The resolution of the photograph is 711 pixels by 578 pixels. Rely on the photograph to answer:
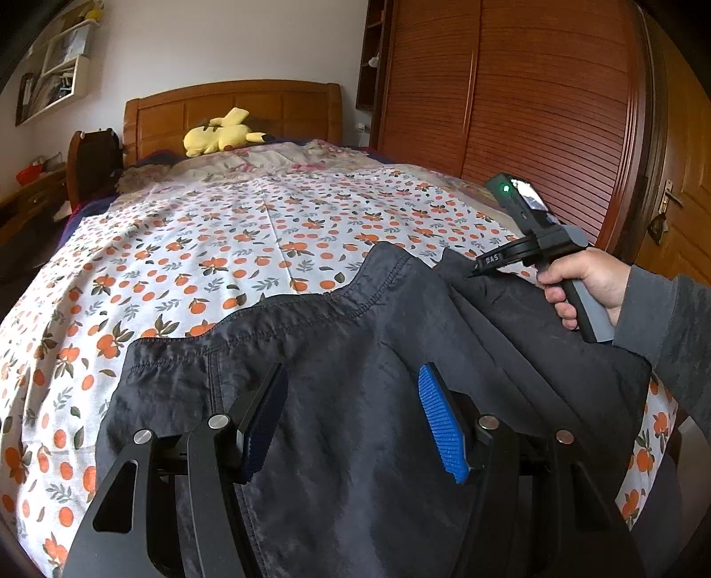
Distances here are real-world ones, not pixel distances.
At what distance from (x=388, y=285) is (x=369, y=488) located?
0.635ft

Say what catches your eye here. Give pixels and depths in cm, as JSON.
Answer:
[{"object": "large dark grey garment", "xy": [356, 338], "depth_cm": 23.7}, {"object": "wooden headboard", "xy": [231, 102], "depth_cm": 126.0}, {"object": "slatted wooden wardrobe", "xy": [511, 111], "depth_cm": 72.4}, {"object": "orange-print sheet", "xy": [222, 249], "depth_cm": 43.3}, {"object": "yellow plush toy", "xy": [218, 134], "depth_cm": 119.5}]

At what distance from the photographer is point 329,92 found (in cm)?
153.4

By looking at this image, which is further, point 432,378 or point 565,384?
point 565,384

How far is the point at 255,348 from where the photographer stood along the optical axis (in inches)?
8.43

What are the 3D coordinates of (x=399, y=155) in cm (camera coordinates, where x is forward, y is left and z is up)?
(139.8, -25.2, 81.4)

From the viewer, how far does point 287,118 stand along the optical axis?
147.3 centimetres

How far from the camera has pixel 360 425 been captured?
172mm

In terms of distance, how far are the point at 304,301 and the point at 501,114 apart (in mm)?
1064

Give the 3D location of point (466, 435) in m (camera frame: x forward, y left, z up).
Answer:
(0.070, -0.034, -0.041)

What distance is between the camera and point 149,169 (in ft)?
3.33

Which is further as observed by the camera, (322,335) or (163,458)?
(322,335)

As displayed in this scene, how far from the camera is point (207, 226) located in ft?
1.68

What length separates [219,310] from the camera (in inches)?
11.99

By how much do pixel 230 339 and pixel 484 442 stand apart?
214 mm

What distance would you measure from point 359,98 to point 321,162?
95.1cm

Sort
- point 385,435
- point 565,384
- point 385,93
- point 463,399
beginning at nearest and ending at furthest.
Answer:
point 463,399 < point 385,435 < point 565,384 < point 385,93

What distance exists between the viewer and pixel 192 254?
0.41m
